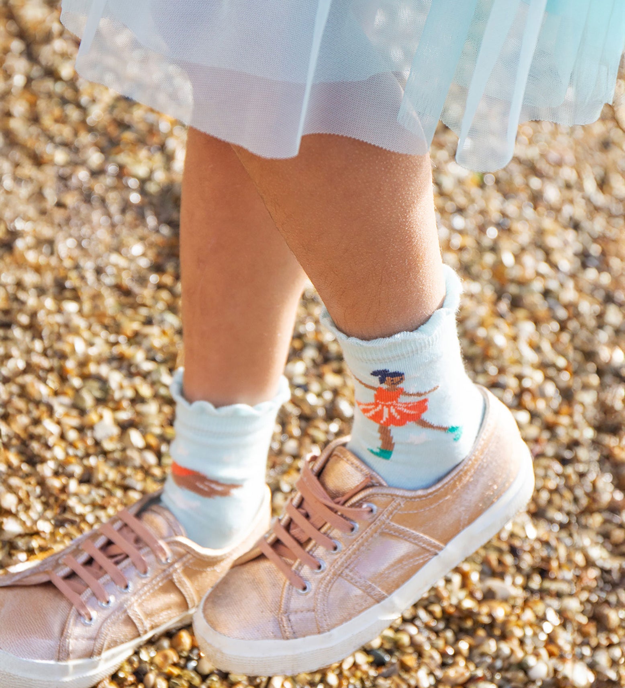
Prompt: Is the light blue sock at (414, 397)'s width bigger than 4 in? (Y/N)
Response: N

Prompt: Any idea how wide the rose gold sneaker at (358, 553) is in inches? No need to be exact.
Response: 3 in

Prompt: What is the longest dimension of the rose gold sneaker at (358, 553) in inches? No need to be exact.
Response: 7 in

